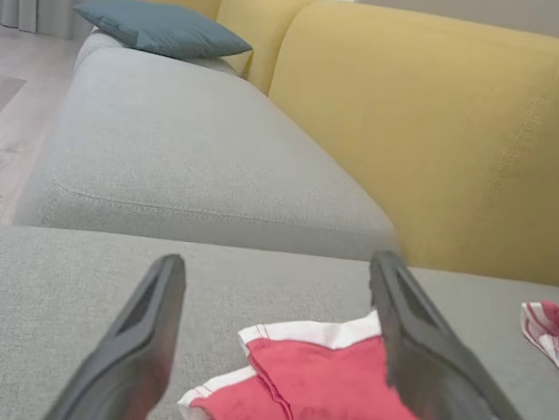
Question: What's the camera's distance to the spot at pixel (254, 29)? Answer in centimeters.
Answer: 189.5

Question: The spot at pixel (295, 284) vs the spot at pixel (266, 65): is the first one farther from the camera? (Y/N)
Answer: N

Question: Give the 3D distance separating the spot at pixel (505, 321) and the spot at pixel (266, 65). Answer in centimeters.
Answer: 143.7

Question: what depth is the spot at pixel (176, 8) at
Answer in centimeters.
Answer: 183.5

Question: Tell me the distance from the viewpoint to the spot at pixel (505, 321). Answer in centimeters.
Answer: 46.4

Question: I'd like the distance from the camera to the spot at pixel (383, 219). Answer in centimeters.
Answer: 76.6

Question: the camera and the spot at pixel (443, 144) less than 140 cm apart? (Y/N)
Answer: Y

